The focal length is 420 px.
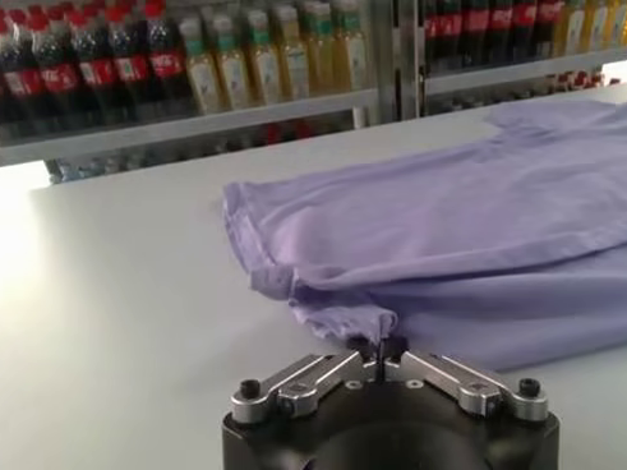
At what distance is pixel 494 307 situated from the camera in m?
0.255

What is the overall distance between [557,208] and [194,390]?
0.293m

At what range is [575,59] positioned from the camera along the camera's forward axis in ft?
3.588

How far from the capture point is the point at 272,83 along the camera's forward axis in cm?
99.9

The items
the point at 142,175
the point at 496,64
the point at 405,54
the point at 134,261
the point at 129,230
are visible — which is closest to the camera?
the point at 134,261

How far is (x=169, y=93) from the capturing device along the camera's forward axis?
97.7 centimetres

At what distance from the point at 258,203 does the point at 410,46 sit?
0.689 meters

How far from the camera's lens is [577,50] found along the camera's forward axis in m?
1.113

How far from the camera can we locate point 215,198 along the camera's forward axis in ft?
1.392

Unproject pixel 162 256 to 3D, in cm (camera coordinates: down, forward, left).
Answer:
(1.7, 34.6, 11.9)

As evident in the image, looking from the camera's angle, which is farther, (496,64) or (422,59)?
(496,64)

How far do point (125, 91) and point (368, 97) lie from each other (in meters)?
0.548

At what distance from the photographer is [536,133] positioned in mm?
463

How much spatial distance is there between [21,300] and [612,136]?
57.5cm

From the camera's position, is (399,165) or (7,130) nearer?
(399,165)

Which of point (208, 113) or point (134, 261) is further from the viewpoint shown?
point (208, 113)

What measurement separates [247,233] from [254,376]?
0.142 metres

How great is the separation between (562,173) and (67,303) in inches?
16.66

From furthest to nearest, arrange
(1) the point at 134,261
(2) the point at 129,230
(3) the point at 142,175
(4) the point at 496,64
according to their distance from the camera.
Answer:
(4) the point at 496,64, (3) the point at 142,175, (2) the point at 129,230, (1) the point at 134,261

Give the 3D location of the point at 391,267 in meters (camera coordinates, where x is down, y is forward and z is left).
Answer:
(0.021, 0.270, -0.051)

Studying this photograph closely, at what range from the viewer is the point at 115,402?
0.227 meters

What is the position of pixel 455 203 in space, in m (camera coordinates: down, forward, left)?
(-0.027, 0.354, -0.122)

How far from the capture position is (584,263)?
262 millimetres
